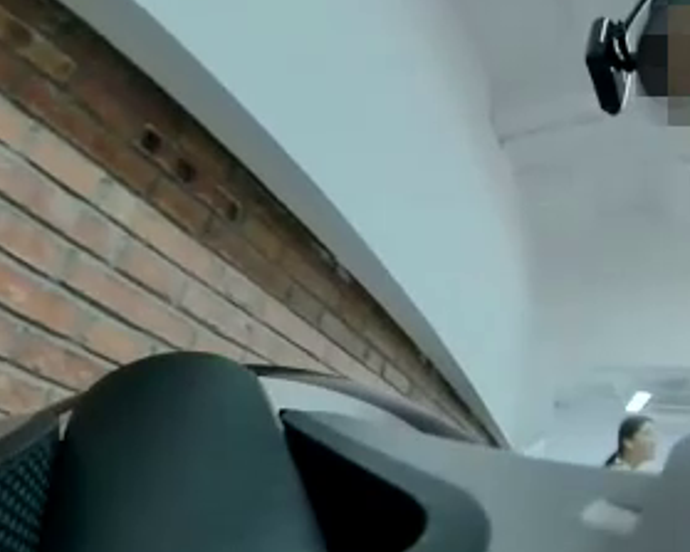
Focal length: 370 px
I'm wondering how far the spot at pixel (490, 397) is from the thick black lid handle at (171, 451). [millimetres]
1932
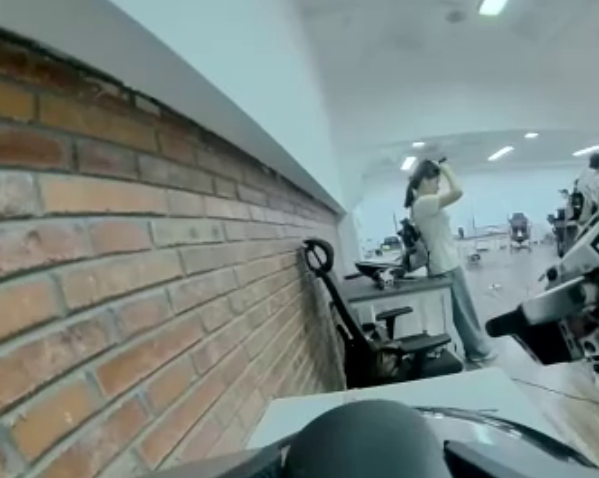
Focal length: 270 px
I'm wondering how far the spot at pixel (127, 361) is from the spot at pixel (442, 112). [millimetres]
3410
